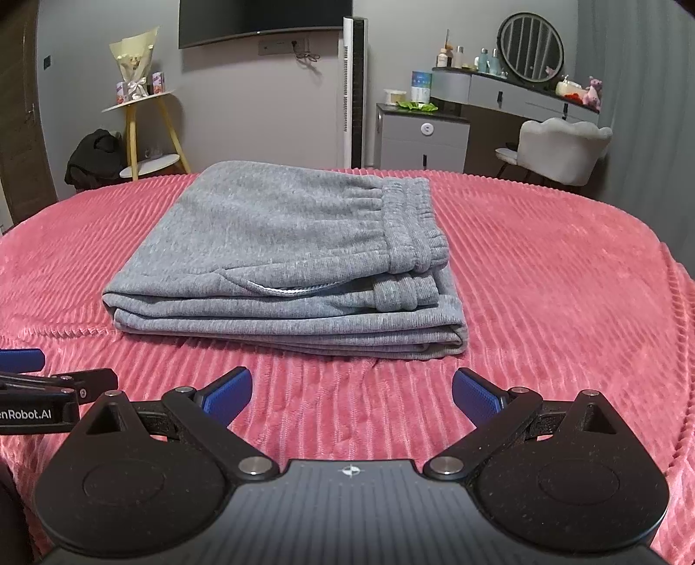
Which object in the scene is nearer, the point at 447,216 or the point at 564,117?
the point at 447,216

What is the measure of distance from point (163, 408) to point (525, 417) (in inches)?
4.02

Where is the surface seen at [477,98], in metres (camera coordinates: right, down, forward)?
(0.517, -0.851, 1.119)

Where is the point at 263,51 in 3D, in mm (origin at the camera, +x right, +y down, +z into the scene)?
(-493, -1329, 1321)

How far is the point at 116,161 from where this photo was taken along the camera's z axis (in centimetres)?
137.3

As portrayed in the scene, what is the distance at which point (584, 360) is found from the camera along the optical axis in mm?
239

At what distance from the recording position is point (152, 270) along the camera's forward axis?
10.05 inches

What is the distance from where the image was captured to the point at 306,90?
1.480 meters

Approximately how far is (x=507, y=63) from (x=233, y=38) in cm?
141.7

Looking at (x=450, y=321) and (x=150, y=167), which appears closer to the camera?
(x=450, y=321)

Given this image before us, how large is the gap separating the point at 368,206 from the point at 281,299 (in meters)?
0.127

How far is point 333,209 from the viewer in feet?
1.012

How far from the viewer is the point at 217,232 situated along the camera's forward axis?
30.9 centimetres

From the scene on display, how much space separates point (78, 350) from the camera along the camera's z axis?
22.4 centimetres

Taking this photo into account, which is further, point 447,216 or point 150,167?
point 150,167

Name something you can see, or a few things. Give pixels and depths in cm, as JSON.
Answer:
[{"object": "dresser", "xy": [513, 96], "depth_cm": 108.5}]

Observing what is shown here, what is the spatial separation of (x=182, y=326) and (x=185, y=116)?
188.5 centimetres

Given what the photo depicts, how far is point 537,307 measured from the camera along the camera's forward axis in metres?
0.294
